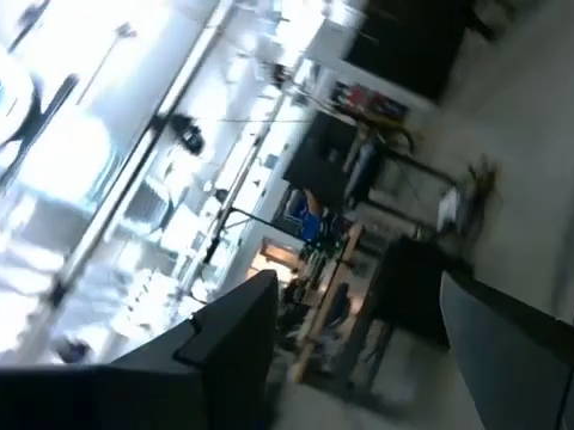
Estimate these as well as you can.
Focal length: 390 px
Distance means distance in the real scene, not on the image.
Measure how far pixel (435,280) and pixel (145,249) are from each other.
A string stretched from pixel (435,280) to pixel (145,249) would measure 2.81 m.
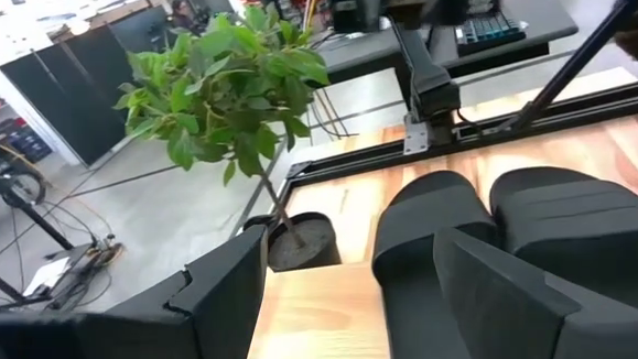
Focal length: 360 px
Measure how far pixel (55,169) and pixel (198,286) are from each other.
A string stretched from pixel (55,169) to pixel (198,286) would measure 4.85 m.
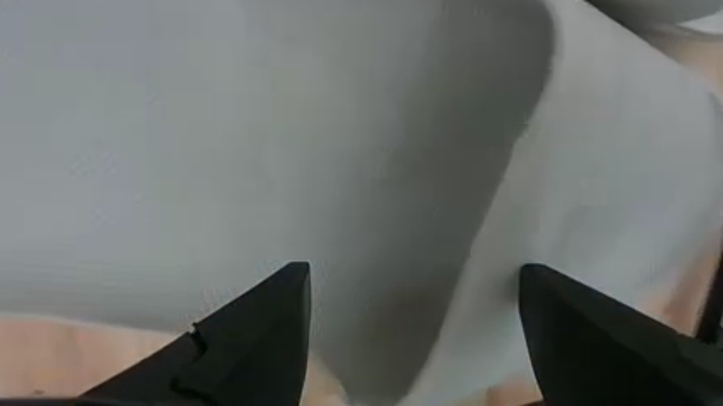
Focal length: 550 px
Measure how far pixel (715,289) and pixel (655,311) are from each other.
A string stretched from pixel (715,289) to pixel (655,311) would measure 0.04 m.
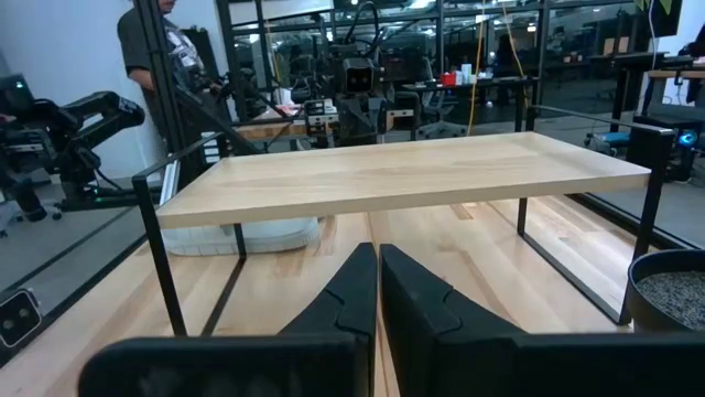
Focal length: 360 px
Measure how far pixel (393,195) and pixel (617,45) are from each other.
A string stretched from pixel (393,195) to pixel (617,45) would measure 4.56 m.
